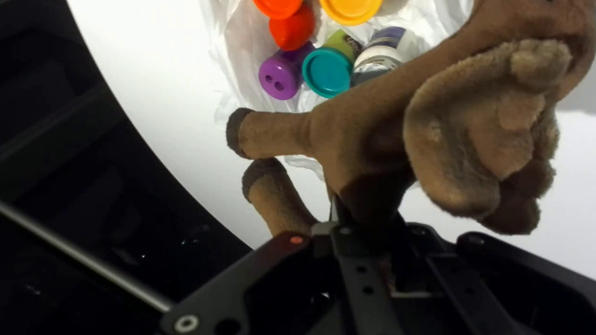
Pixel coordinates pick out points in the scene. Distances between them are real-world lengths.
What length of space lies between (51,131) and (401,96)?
1.765 metres

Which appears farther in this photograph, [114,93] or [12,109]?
[12,109]

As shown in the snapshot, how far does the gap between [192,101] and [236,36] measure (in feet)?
0.775

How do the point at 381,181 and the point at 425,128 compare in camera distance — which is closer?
the point at 425,128

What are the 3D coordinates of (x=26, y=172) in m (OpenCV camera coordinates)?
(-1.144, 0.022, 1.460)

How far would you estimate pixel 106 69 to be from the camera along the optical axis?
1.983 feet

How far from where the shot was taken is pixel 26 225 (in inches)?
43.32

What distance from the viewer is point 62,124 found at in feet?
4.983

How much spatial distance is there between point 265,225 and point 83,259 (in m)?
0.666

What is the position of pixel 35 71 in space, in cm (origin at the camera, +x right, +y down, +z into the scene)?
(-158.8, -58.1, 210.2)

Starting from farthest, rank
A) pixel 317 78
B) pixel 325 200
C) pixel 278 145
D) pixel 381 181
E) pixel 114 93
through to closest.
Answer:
pixel 114 93, pixel 325 200, pixel 317 78, pixel 278 145, pixel 381 181

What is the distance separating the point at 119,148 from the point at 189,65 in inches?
84.05

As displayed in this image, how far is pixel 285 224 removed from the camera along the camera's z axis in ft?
0.546

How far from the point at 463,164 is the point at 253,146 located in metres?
0.098

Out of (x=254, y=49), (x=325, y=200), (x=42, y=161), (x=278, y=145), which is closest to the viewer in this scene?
(x=278, y=145)

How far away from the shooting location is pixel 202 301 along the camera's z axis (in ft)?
0.298

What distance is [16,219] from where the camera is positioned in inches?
43.52

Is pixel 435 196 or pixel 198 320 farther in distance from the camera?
pixel 435 196

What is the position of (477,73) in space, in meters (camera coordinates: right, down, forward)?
(0.052, -0.027, 0.100)

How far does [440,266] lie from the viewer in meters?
0.099

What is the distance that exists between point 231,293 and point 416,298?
0.051 m

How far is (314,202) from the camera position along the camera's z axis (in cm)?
57.8

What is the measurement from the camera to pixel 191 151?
0.662 meters
